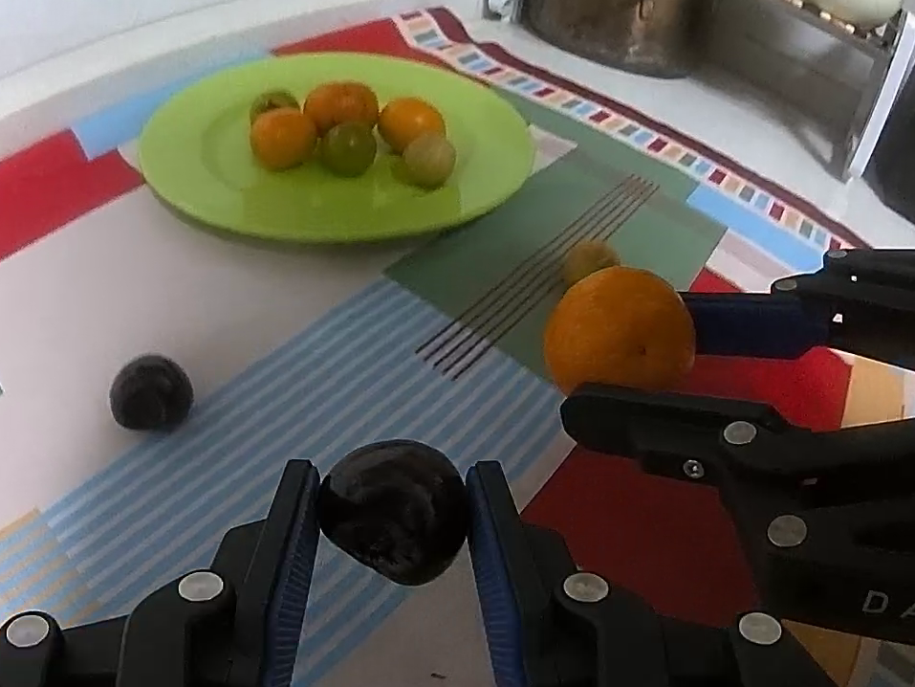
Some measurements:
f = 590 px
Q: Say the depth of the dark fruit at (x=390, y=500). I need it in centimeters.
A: 10.6 cm
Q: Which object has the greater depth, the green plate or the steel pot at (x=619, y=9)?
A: the steel pot
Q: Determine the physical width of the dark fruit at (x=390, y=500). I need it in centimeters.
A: 3.0 cm
